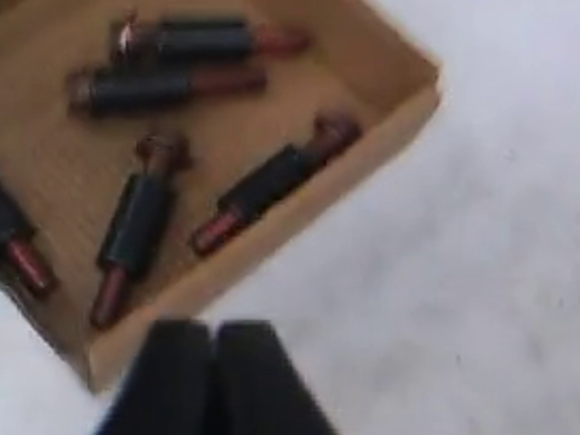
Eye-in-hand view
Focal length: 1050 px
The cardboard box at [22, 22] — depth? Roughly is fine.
Depth: 0.38m.
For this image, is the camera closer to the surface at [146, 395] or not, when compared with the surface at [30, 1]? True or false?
true
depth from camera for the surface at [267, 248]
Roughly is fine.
The surface at [267, 248] sits about 0.35m away.
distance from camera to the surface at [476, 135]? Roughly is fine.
Estimated at 0.39m.
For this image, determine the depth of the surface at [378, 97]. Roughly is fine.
0.38m from the camera.
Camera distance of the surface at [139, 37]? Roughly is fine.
Roughly 0.37m.
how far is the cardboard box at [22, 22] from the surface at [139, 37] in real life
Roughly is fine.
Approximately 0.05m.
